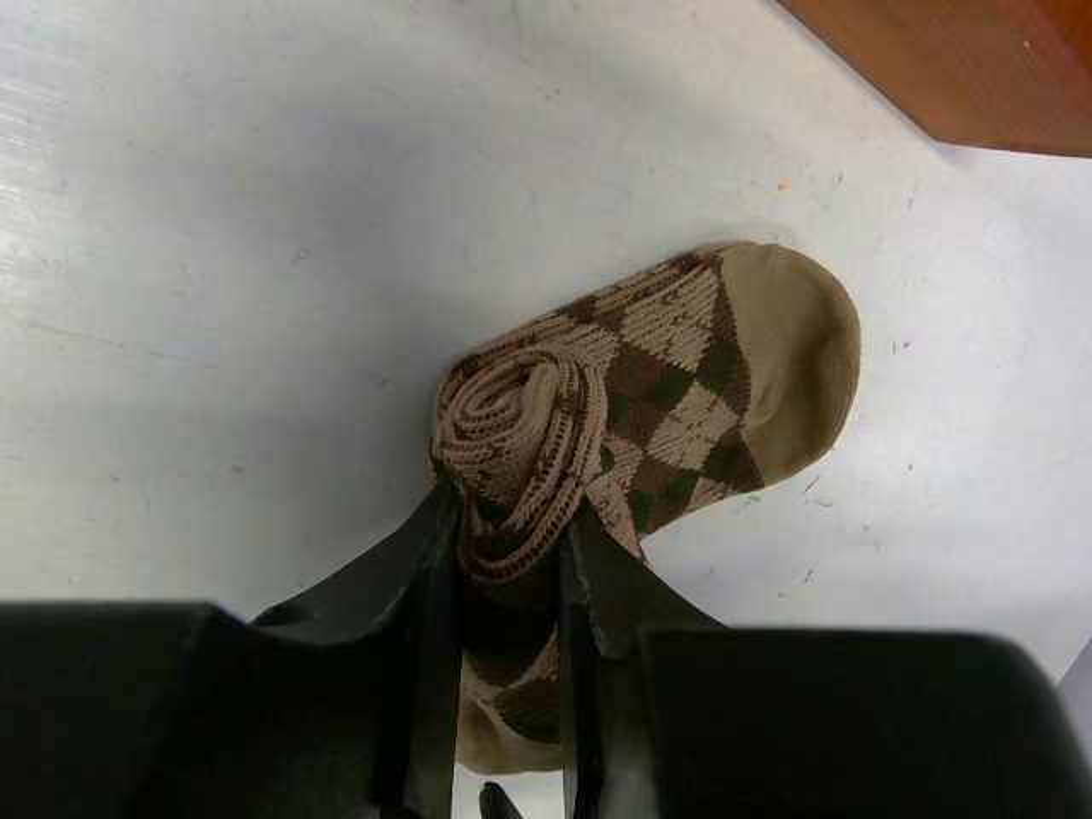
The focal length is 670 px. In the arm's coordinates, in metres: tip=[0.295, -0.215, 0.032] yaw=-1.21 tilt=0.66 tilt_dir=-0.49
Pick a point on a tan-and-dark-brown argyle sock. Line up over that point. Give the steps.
Tan-and-dark-brown argyle sock: at (695, 383)
Spot straight below the gripper: (470, 444)
Offset right in the image ≈ 0.055 m
Offset up in the image ≈ 0.013 m
Image right, in the arm's axes = (cos(yaw), sin(yaw)) = (cos(-1.21), sin(-1.21)) = (0.353, -0.936)
Image up, in the arm's axes = (-sin(yaw), cos(yaw)) = (0.936, 0.353)
Move = offset right × image right + offset up × image up = 0.055 × (0.353, -0.936) + 0.013 × (0.936, 0.353) = (0.032, -0.047) m
Target = tip + move = (0.295, -0.215) + (0.032, -0.047) = (0.327, -0.262) m
Length of the move = √(0.032² + (-0.047)²) = 0.057 m
Lined up already (within 0.02 m)? 0.057 ≥ 0.02, so no
